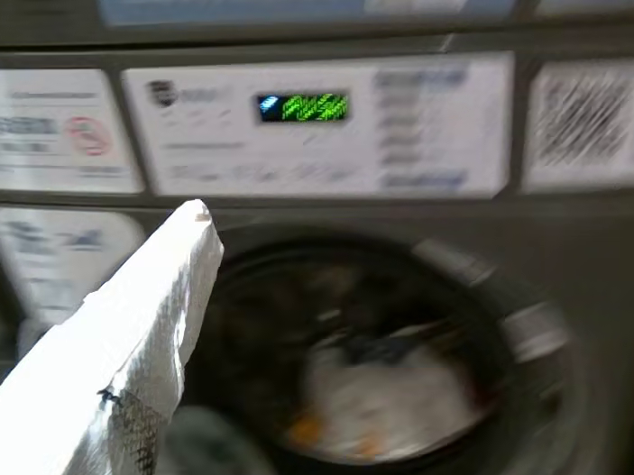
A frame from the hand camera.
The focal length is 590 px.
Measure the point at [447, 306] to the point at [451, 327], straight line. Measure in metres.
Straight line: 0.028 metres.

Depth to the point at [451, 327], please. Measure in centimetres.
About 53.6 centimetres from the camera.

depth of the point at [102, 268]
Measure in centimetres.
Approximately 53.8 centimetres.

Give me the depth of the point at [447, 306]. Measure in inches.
20.4 inches, roughly.

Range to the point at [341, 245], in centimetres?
About 50.1 centimetres.

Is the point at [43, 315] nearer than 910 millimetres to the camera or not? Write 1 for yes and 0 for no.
1

